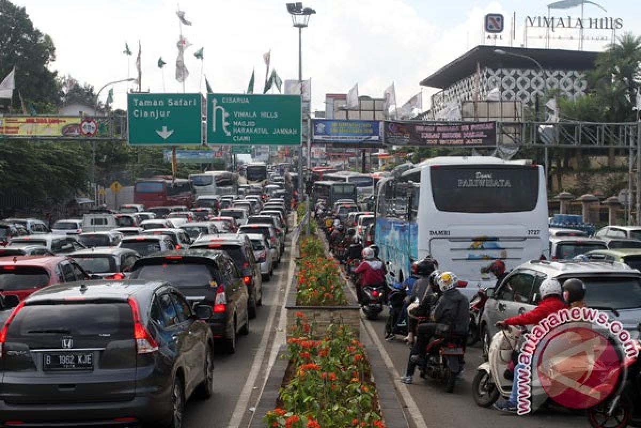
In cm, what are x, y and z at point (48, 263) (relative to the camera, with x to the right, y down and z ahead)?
(-423, 77, 1378)

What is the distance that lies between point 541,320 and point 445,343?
2.37 metres

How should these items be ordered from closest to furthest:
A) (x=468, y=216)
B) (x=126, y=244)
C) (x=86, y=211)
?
(x=468, y=216), (x=126, y=244), (x=86, y=211)

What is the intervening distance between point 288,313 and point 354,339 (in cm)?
394

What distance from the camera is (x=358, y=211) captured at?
1997 inches

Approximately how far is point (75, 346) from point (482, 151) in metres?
54.8

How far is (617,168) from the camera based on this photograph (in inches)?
2884

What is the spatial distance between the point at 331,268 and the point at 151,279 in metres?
4.77

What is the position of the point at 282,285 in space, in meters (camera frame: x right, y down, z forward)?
(-1.15, 2.14, 26.59)

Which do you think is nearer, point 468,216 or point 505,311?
point 505,311

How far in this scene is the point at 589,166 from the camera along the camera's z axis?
249 feet

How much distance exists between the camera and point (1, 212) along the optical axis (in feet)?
180

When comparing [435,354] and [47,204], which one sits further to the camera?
[47,204]

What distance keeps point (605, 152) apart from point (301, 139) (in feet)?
159

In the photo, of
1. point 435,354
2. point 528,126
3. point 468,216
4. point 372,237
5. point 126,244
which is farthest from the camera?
point 528,126

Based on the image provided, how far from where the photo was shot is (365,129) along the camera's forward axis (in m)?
46.4

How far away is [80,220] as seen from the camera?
4394cm

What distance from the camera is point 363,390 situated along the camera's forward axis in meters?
7.55

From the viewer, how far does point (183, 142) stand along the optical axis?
37.8m

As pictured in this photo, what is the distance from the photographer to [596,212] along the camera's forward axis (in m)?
56.2

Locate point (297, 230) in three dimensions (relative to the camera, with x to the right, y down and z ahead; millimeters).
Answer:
(-1080, 801, 42125)

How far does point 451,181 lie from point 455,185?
0.12 metres

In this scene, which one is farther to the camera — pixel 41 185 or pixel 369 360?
pixel 41 185
